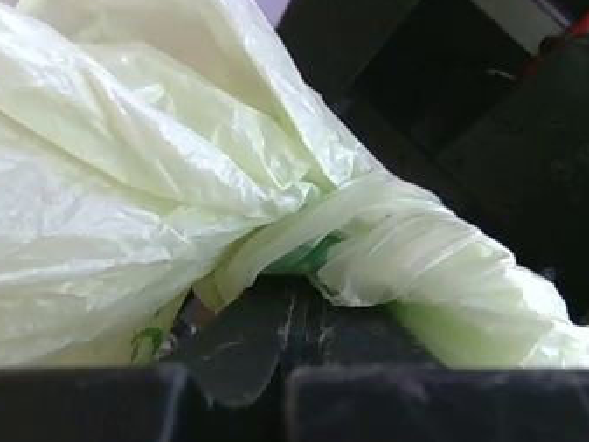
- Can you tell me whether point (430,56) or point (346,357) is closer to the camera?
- point (346,357)
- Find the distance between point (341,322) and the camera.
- roughly 9.5cm
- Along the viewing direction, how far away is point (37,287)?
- roughly 9.1cm
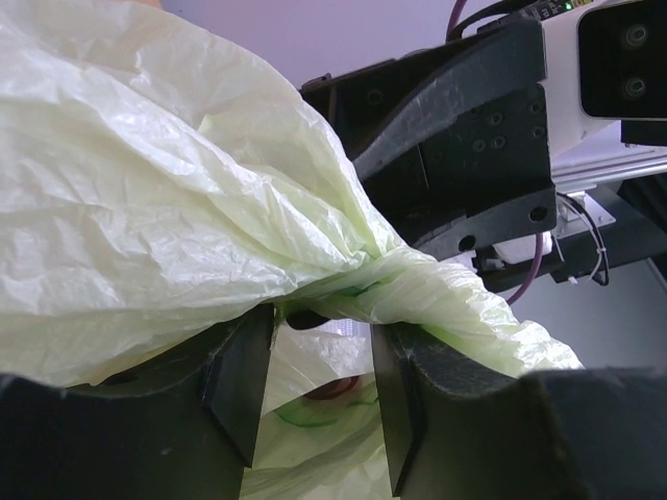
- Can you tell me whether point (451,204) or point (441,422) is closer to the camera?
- point (441,422)
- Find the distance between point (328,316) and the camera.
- roughly 13.3cm
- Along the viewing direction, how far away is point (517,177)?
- roughly 16.9cm
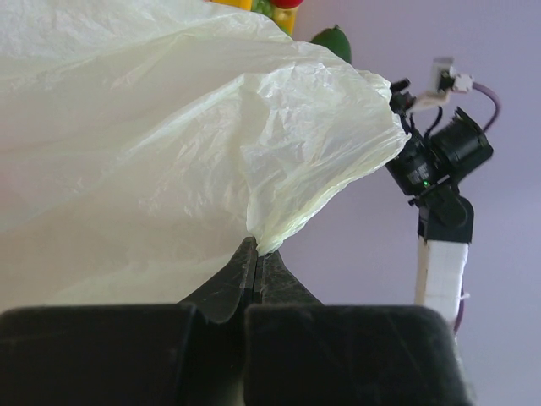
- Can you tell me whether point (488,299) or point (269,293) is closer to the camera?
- point (269,293)
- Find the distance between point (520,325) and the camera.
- roughly 65.3cm
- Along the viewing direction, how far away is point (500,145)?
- roughly 59.8cm
